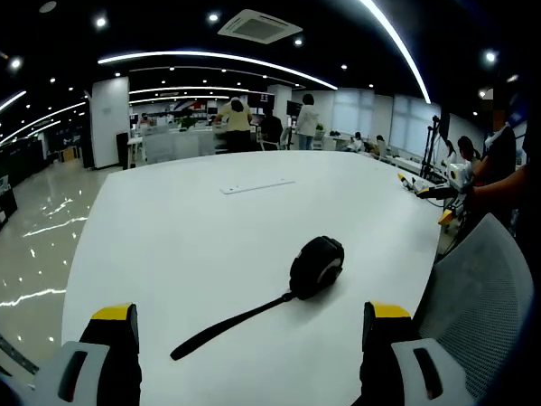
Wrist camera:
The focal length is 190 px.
Find the depth of the tape measure located at (315, 266). In inches, please. 9.3
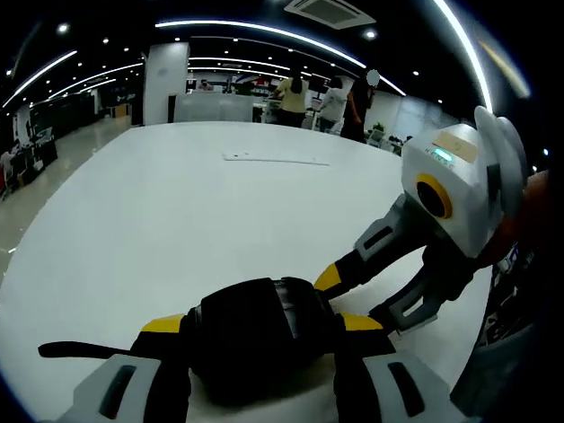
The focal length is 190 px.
Find the depth of the point at (203, 158). In inches, please. 16.4
